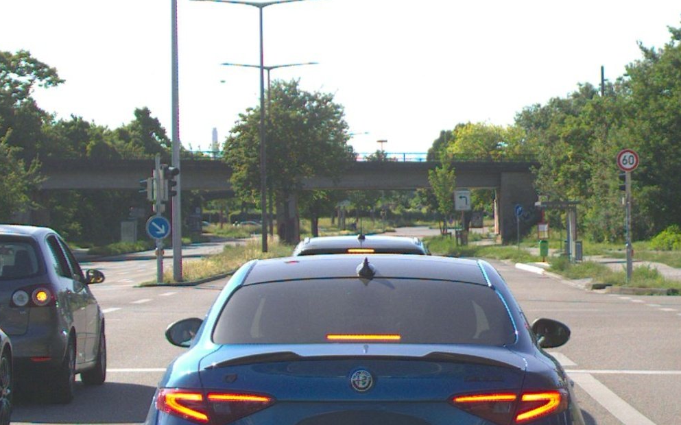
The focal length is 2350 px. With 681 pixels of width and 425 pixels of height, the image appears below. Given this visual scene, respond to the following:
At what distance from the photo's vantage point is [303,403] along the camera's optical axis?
9026 millimetres

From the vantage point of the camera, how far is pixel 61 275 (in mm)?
20345

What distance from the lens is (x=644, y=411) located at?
19.9 m

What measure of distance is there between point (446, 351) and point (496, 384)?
1.05 feet

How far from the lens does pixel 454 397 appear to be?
9.01m

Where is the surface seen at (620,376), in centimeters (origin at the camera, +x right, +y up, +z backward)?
(294, -171, -2448)

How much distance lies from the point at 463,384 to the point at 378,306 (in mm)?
740

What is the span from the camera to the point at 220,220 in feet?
215

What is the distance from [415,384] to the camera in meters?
9.03

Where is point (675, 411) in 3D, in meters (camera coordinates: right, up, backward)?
(2.85, -1.68, -19.87)

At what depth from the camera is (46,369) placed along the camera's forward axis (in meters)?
20.2

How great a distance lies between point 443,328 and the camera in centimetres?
951

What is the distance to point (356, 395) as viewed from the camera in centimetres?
901

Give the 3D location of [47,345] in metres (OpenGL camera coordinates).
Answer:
(-2.51, -1.14, -20.23)
